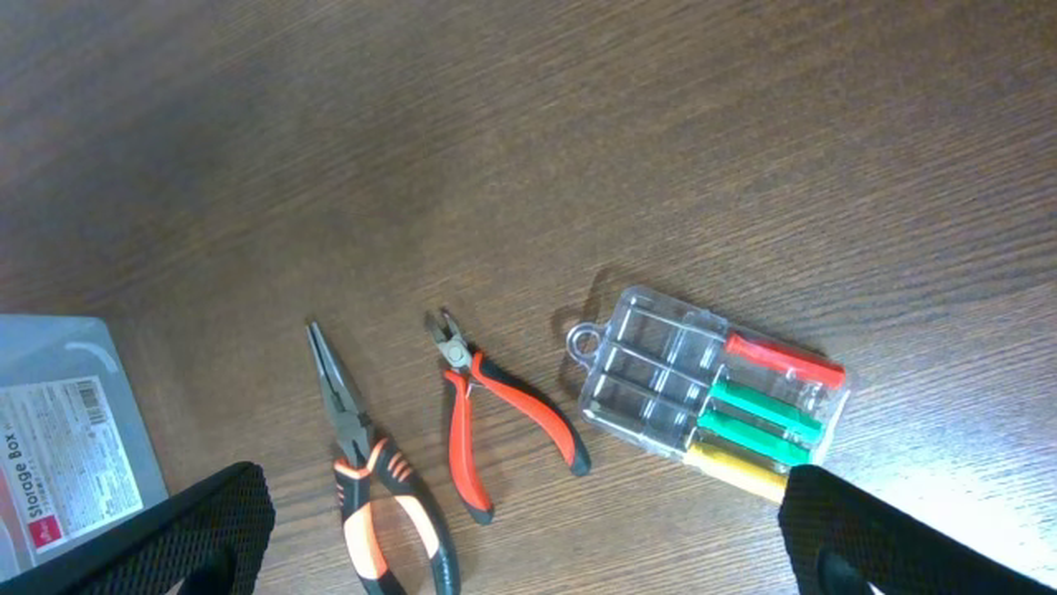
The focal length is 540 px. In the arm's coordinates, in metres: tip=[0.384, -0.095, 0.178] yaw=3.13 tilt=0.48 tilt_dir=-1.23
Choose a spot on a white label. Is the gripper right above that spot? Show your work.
White label: pixel (68, 471)
Going straight down, the gripper lands at: (587, 371)
Offset right in the image ≈ -0.255 m
Offset up in the image ≈ -0.053 m
Image right, in the arm's axes = (cos(yaw), sin(yaw)) = (cos(3.13), sin(3.13)) = (-1.000, 0.012)
Image up, in the arm's axes = (-sin(yaw), cos(yaw)) = (-0.012, -1.000)
Move = offset right * image right + offset up * image up = -0.255 * (-1.000, 0.012) + (-0.053) * (-0.012, -1.000) = (0.256, 0.050) m
Target = tip + move = (0.384, -0.095) + (0.256, 0.050) = (0.640, -0.045) m
Length of the move = sqrt(0.256^2 + 0.050^2) = 0.261 m
Lined up (within 0.02 m)? 0.261 >= 0.02, so no
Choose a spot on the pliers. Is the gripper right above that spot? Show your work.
Pliers: pixel (372, 456)
Going straight down, the gripper lands at: (587, 371)
Offset right in the image ≈ -0.113 m
Offset up in the image ≈ -0.048 m
Image right, in the arm's axes = (cos(yaw), sin(yaw)) = (cos(3.13), sin(3.13)) = (-1.000, 0.012)
Image up, in the arm's axes = (-sin(yaw), cos(yaw)) = (-0.012, -1.000)
Move = offset right * image right + offset up * image up = -0.113 * (-1.000, 0.012) + (-0.048) * (-0.012, -1.000) = (0.114, 0.047) m
Target = tip + move = (0.384, -0.095) + (0.114, 0.047) = (0.498, -0.048) m
Length of the move = sqrt(0.114^2 + 0.047^2) = 0.123 m
Lined up (within 0.02 m)? 0.123 >= 0.02, so no
